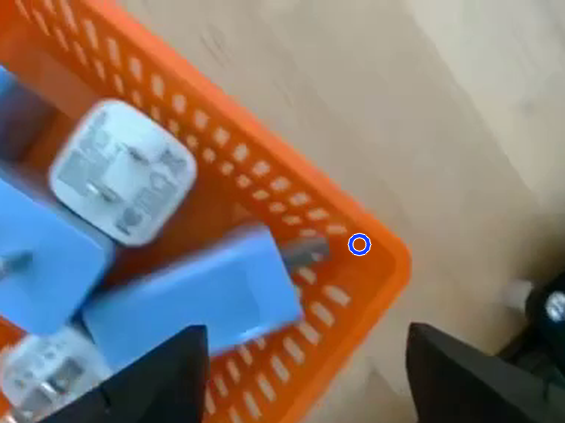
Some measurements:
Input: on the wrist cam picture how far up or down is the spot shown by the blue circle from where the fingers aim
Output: 0.6 in up
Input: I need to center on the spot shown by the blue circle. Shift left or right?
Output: right
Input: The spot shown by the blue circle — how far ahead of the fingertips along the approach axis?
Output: 1.2 in
